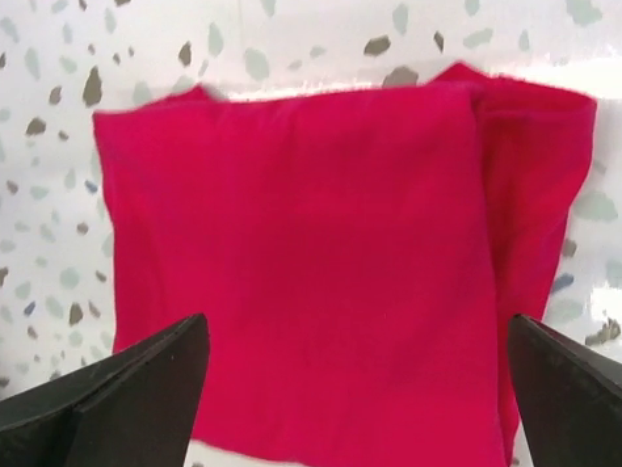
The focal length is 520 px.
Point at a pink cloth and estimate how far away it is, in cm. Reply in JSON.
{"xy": [357, 239], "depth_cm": 25.5}
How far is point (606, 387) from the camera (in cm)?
8.9
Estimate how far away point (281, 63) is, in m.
0.278
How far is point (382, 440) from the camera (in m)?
0.286
